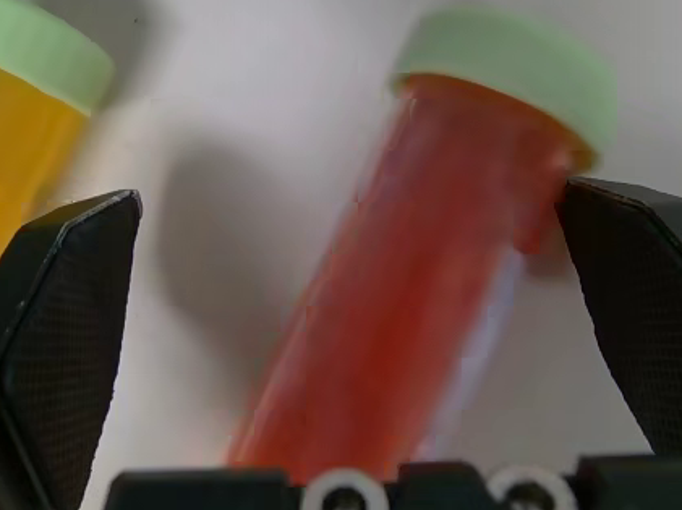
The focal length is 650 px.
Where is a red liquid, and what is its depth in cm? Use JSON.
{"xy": [462, 191], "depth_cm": 9.3}
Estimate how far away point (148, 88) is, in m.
0.126
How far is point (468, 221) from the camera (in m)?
0.092
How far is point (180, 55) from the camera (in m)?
0.127
